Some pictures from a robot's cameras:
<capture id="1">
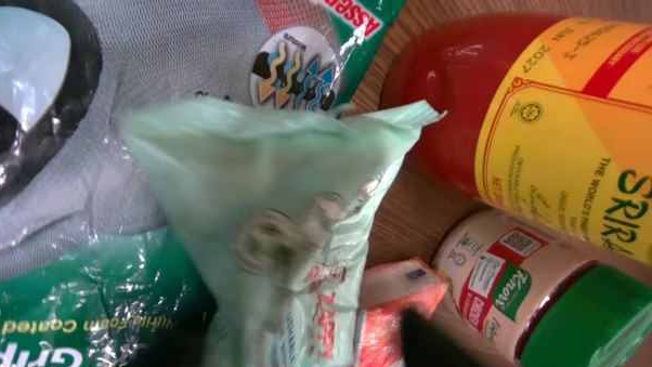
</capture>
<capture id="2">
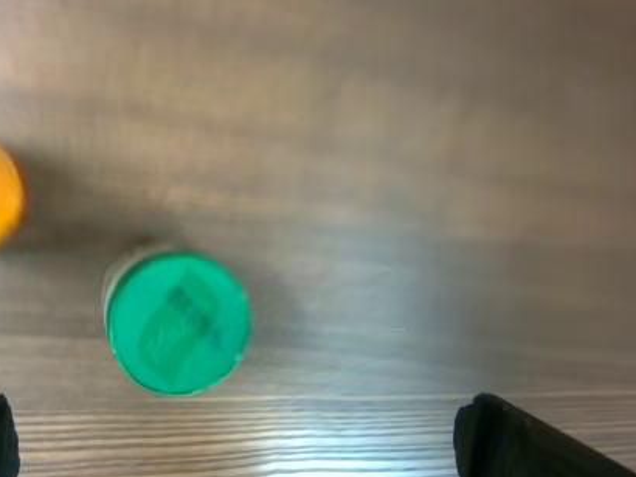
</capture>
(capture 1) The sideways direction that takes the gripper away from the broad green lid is left.
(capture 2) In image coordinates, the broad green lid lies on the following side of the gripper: left.
